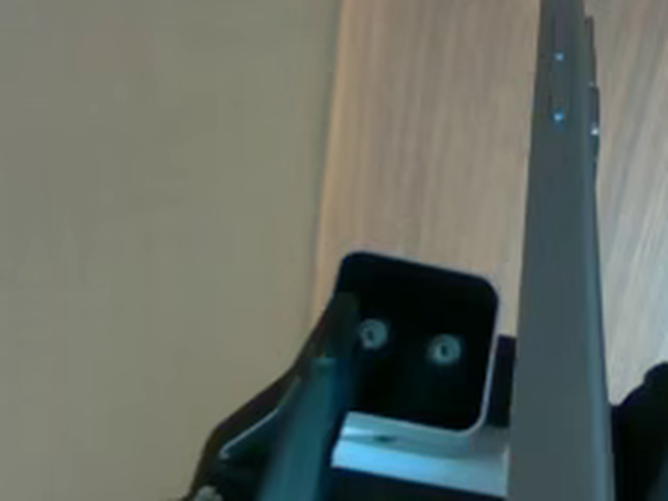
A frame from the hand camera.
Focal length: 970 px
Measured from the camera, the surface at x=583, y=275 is 10 cm away.
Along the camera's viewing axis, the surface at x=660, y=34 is 40 cm out.
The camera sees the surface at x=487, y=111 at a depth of 51 cm.
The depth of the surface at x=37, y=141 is 56 cm.
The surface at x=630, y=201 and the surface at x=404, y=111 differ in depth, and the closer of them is the surface at x=630, y=201.
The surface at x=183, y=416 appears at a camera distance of 75 cm.
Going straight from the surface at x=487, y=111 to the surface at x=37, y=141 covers 24 cm.
